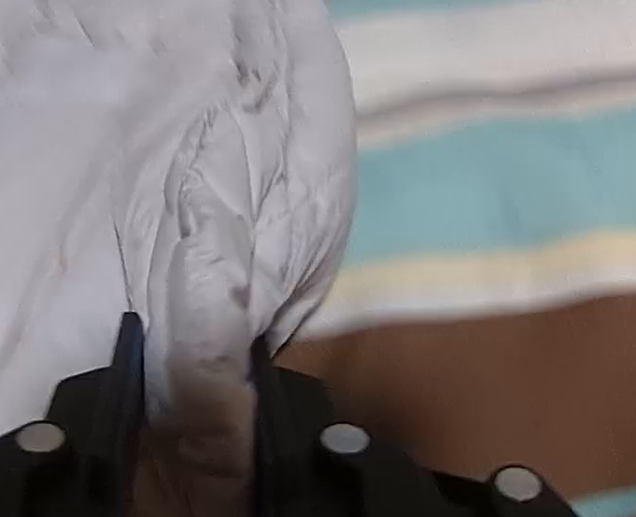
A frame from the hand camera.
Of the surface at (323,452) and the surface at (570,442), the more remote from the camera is the surface at (570,442).
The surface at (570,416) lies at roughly 118 mm from the camera.
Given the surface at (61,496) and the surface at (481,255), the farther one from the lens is the surface at (481,255).
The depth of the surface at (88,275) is 128 mm.
